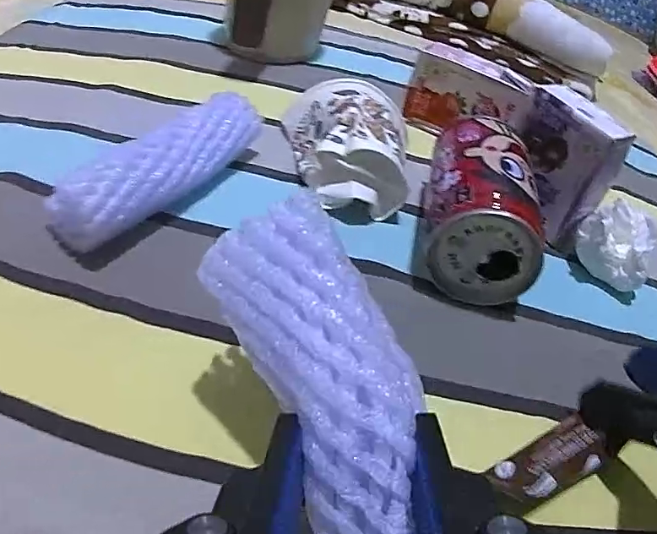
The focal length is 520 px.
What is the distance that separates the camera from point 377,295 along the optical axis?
20.8cm

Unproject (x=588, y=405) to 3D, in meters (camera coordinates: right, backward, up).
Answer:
(0.094, -0.168, -0.050)

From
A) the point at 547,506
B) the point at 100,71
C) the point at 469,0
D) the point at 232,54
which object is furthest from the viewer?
the point at 469,0

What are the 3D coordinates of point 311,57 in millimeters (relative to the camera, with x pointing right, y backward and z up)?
(-14, -377, 161)

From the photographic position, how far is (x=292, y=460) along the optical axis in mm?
100

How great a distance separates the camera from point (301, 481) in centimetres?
10.3

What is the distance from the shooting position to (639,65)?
1054 mm

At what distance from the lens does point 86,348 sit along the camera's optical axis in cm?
16.2

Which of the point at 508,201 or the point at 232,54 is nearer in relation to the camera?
the point at 508,201

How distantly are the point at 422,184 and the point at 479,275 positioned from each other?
85 millimetres

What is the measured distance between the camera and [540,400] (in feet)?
0.60

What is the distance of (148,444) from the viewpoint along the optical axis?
0.469 feet

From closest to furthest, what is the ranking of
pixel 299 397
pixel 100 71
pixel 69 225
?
pixel 299 397 → pixel 69 225 → pixel 100 71

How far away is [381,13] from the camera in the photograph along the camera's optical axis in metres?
0.72

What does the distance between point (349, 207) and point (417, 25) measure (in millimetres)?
592

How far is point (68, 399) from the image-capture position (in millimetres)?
146

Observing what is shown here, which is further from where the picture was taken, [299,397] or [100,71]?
[100,71]

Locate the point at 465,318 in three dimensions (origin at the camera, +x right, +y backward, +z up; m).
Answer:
(0.056, -0.209, -0.021)

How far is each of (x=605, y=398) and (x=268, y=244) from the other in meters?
0.13

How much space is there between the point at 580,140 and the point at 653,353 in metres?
0.11

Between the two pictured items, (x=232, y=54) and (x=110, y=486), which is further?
(x=232, y=54)

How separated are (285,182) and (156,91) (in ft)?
0.39

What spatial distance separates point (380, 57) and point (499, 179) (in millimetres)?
247
